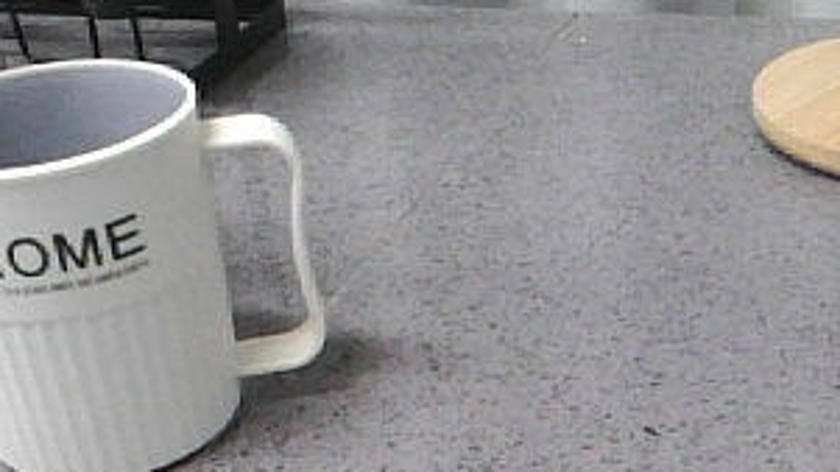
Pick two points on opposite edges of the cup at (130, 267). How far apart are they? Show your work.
Real span ≈ 11.1 cm
Edges: (53, 63), (199, 447)
Span in the image = √((199 − 53)² + (447 − 63)²) = 411 px
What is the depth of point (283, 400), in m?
0.41
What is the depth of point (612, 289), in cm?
44.4
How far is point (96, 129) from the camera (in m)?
0.38
